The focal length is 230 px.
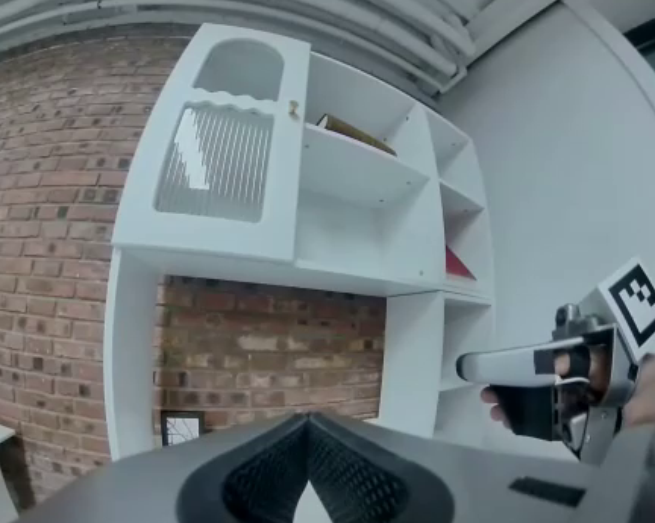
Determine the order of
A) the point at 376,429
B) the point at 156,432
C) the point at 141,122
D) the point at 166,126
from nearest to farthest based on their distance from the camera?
the point at 376,429
the point at 166,126
the point at 156,432
the point at 141,122

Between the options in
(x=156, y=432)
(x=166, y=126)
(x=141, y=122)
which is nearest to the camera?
(x=166, y=126)

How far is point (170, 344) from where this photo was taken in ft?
1.688

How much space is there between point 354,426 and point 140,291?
47.6cm

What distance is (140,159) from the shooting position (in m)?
0.310

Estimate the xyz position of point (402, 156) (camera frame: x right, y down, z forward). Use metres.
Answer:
(0.259, -0.364, 0.773)

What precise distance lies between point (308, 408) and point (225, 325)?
0.384 m

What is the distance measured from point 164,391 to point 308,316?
19.40 inches

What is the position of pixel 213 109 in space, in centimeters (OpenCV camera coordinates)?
(-21.8, -31.5, 40.0)

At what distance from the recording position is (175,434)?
0.391 m

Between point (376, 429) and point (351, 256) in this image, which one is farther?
point (351, 256)

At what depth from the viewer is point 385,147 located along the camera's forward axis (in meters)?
0.604

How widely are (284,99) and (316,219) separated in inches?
13.87

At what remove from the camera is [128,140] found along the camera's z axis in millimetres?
572

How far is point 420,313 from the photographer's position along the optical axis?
24.12 inches

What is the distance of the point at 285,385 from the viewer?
2.061ft

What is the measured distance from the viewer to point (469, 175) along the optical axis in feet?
2.736

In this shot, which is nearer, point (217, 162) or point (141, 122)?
point (217, 162)

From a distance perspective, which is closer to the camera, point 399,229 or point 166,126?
point 166,126

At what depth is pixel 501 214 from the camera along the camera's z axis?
3.251ft

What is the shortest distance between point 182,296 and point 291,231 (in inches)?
15.99

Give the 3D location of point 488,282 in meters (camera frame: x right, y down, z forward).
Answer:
(0.540, 0.053, 0.695)

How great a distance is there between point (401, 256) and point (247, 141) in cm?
52.5
